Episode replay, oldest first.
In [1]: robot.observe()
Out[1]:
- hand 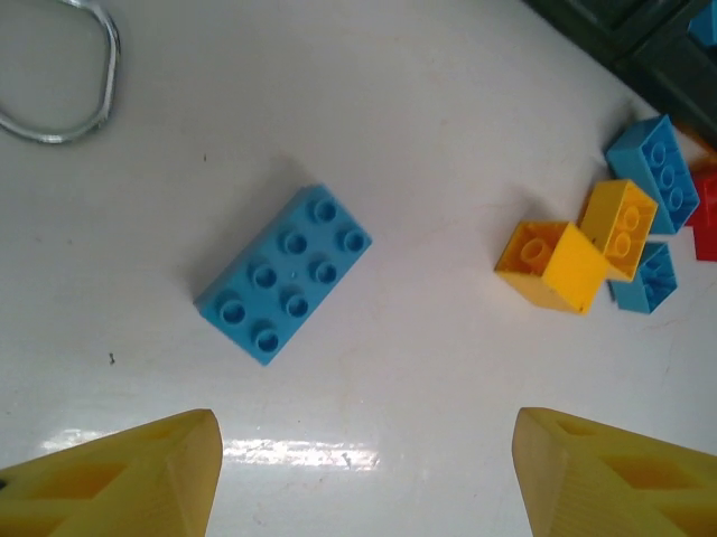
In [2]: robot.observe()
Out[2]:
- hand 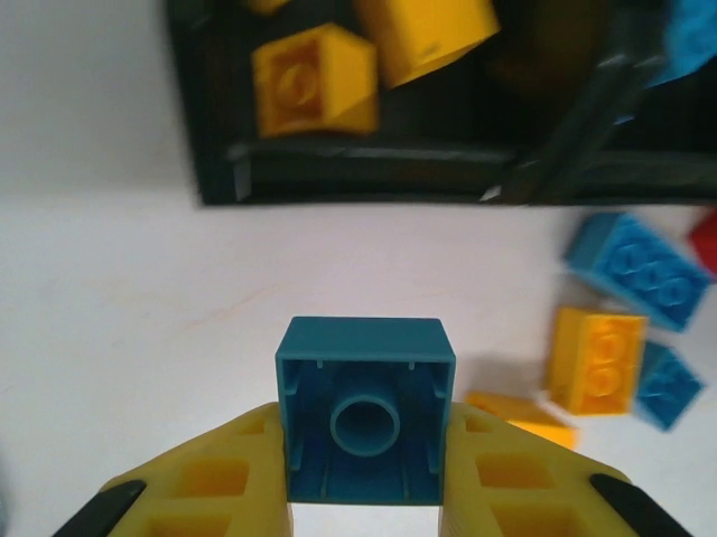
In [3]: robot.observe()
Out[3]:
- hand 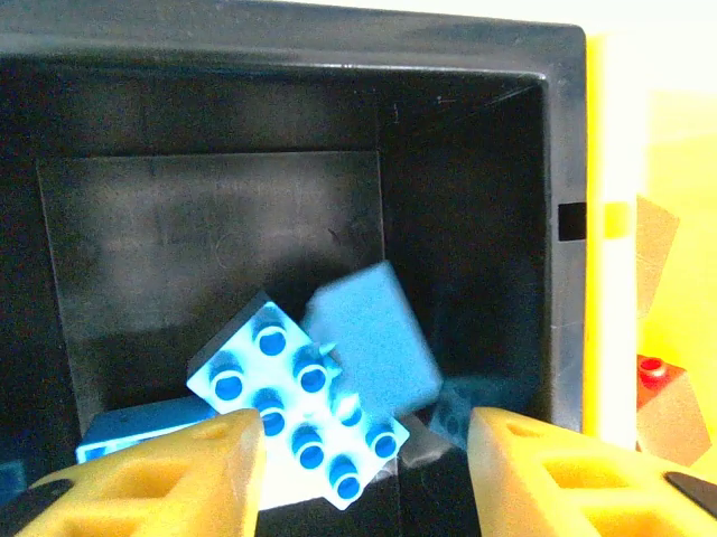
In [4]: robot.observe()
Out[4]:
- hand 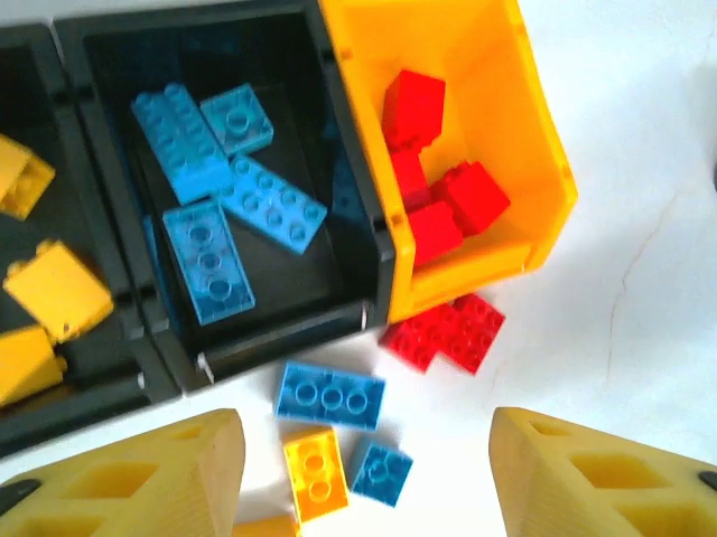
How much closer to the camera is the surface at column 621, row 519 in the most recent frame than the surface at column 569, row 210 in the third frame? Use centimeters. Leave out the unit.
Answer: 2.6
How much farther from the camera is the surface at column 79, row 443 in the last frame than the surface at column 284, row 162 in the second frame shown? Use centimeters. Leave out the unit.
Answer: 10.8
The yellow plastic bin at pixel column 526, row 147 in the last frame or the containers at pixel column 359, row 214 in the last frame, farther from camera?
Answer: yellow plastic bin
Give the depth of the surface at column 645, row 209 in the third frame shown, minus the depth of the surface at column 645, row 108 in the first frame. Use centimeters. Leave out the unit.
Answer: -12.4
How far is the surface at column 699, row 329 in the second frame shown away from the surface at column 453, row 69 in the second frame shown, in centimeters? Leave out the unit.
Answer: 19.8
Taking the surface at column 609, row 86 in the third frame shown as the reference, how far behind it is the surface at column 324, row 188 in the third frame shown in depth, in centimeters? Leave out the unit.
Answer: 6.2
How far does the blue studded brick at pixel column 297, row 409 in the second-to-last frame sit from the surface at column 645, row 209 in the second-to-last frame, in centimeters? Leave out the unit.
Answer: 13.1
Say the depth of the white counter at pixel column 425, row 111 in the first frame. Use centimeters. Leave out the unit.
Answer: 20.1
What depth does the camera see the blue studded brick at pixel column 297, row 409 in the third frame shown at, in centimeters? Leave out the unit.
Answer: 12.7
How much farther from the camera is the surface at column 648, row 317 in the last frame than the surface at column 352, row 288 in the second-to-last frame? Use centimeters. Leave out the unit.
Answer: 24.1
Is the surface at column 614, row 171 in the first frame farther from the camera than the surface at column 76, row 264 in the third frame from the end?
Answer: Yes
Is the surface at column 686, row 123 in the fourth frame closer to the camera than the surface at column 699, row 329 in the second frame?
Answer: No
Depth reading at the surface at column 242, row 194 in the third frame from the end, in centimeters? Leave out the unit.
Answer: 14.0
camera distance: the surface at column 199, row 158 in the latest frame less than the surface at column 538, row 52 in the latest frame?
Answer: Yes
